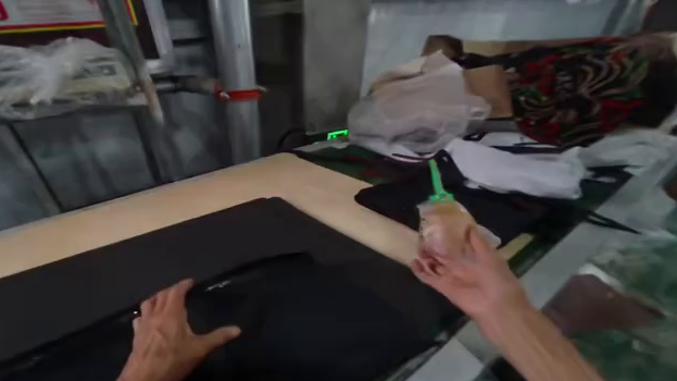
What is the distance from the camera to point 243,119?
1.101m

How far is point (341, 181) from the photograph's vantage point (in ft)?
2.489

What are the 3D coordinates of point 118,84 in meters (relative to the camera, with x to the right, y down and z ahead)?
(-0.455, -0.296, 0.649)

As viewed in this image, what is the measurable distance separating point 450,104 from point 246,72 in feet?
1.889

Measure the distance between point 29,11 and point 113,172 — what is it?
3.025 ft

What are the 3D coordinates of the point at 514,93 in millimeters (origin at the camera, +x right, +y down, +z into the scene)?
(375, -286, 875)

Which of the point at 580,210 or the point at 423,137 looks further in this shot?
the point at 423,137

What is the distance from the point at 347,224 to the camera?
590 millimetres

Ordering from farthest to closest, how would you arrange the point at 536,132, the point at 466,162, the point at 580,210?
the point at 536,132
the point at 466,162
the point at 580,210

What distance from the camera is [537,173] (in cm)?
70.3

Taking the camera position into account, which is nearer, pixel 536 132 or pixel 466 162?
pixel 466 162

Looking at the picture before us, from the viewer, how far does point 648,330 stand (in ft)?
4.082

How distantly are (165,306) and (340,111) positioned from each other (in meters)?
1.092

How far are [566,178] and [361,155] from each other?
433 millimetres

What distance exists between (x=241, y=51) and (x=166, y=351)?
1.002m

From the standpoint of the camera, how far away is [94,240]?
50.9 cm

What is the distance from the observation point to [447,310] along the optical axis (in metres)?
0.441

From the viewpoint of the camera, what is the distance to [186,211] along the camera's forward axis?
0.605 metres

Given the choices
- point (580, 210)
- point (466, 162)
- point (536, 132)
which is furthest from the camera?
point (536, 132)

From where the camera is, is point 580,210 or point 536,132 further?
point 536,132

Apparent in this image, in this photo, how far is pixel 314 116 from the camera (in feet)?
4.073

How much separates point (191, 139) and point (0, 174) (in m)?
0.805

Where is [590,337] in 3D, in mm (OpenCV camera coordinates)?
(716, 573, 1205)
